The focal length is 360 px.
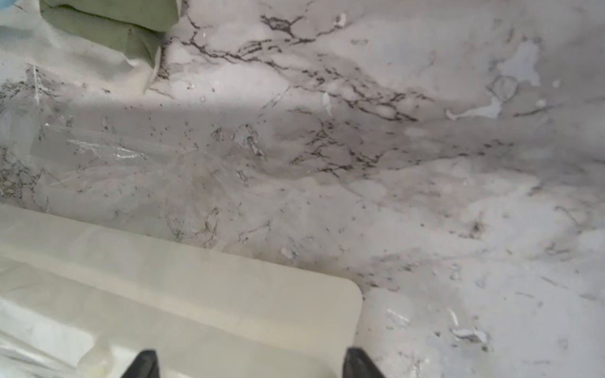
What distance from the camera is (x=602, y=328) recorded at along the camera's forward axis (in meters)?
0.138

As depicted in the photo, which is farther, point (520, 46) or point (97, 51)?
point (97, 51)

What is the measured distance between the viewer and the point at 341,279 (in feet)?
0.525

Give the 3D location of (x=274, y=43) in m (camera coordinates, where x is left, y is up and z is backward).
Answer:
(0.012, 0.056, -0.145)

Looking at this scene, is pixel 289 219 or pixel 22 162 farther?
pixel 22 162

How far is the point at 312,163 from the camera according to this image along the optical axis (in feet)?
0.504

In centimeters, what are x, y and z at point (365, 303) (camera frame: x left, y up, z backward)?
(-2.5, -4.5, -16.2)

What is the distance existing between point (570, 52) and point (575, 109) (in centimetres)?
1.6

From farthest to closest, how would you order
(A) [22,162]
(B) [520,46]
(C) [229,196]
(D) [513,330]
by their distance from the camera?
(A) [22,162] > (C) [229,196] > (D) [513,330] > (B) [520,46]

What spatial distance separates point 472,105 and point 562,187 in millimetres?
36

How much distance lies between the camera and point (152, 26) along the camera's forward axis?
150 mm

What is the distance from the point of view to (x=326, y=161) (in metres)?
0.151

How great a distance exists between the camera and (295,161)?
15.5 centimetres

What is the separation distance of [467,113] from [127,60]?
0.144m

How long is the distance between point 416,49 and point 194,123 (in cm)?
9.9

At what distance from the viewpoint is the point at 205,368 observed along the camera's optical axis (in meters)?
0.104

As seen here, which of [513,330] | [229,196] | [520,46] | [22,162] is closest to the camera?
[520,46]

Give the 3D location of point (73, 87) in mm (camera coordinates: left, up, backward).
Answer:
(132, 55, -185)

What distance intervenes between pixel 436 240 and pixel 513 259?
2.4 centimetres

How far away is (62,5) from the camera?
0.535ft

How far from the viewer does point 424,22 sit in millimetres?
129

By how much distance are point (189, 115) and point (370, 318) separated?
0.118 meters

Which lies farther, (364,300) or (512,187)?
(364,300)
